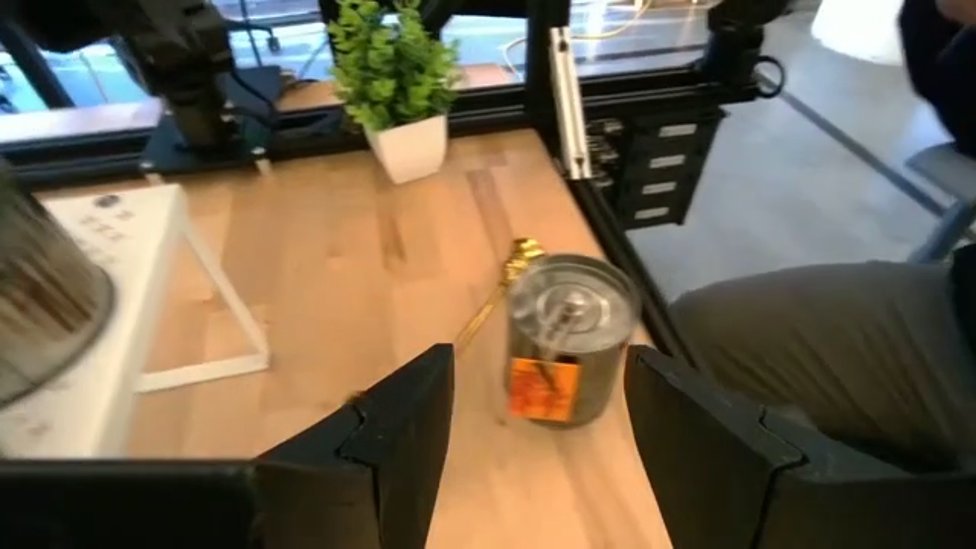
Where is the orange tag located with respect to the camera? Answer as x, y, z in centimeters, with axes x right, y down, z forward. (2.6, 7.2, 28.6)
